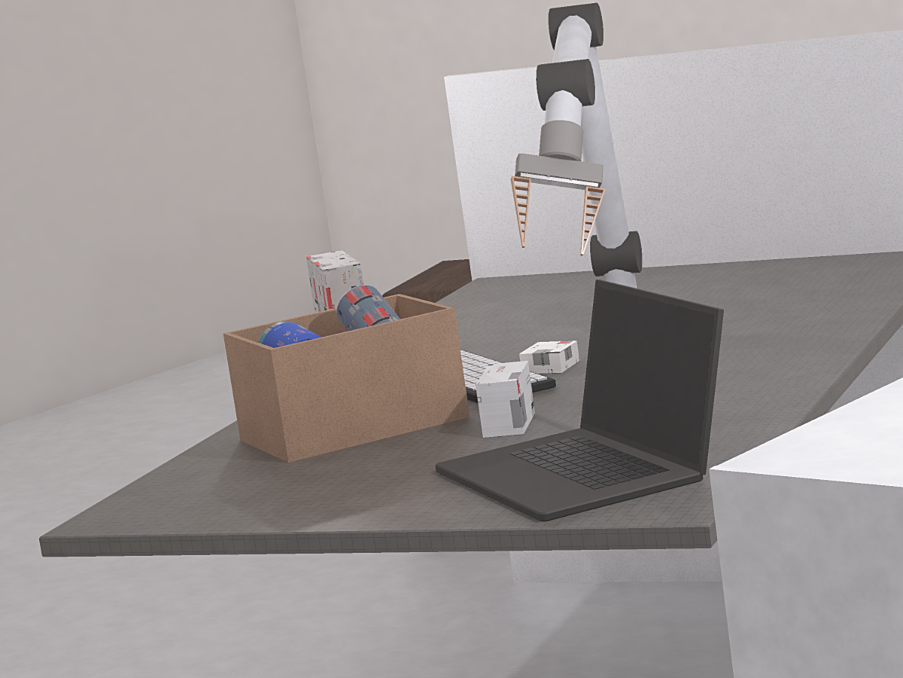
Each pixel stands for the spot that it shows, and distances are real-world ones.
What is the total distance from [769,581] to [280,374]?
0.992 m

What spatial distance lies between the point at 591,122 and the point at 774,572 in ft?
4.231

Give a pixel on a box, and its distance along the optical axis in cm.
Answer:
(505, 399), 339.0 cm

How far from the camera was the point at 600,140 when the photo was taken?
3.788 meters

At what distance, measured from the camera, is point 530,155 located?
3431mm

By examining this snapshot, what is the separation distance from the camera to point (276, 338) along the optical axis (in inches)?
137.05

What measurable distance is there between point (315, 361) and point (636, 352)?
50.7 cm

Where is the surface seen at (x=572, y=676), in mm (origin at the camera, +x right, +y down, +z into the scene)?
(220, 613, 4248)

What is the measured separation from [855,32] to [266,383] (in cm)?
339.2

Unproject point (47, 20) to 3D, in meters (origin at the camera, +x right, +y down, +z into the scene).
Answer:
(-1.229, -0.966, 7.098)

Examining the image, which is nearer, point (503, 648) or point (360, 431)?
point (360, 431)

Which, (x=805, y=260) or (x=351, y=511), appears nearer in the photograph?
(x=351, y=511)

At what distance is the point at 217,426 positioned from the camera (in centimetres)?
662.5

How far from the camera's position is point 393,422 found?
349.4 centimetres

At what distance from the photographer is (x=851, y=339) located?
3.706 m

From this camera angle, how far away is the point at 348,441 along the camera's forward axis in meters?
3.465

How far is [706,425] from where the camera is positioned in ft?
9.900

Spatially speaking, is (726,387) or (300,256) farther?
(300,256)
